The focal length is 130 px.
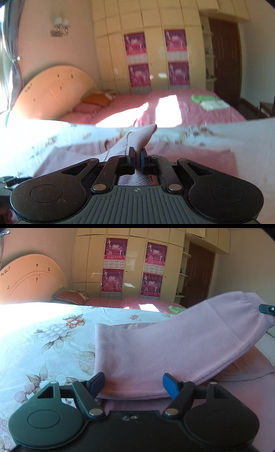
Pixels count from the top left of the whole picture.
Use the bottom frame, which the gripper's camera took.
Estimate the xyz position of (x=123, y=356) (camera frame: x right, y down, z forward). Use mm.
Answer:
(-17, 17, 193)

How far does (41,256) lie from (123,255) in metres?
1.489

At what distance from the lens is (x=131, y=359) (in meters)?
0.186

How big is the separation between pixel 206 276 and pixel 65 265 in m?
3.242

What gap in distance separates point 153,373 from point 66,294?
1658mm

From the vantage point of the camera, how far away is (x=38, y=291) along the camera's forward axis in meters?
1.019

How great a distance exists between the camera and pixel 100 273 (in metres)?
2.034

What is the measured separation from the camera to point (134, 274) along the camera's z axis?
6.996 feet

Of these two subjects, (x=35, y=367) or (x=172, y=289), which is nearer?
(x=35, y=367)

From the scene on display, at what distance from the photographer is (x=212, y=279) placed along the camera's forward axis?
266.0 cm

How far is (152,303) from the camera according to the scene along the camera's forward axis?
5.344 ft

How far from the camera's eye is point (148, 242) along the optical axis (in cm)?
178.1

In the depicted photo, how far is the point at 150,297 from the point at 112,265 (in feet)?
3.130

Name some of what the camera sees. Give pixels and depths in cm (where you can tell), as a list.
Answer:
- floral bedsheet (43,340): 22.1 cm
- headboard (29,280)
- pink sweater (155,352)
- striped pillow (72,297): 139.2 cm
- raised sleeve (223,324)

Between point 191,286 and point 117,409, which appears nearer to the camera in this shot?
point 117,409

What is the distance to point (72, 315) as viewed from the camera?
340 millimetres

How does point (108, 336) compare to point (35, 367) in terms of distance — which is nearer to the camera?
point (35, 367)

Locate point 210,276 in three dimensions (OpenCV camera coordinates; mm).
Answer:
(2057, -1856, 2621)
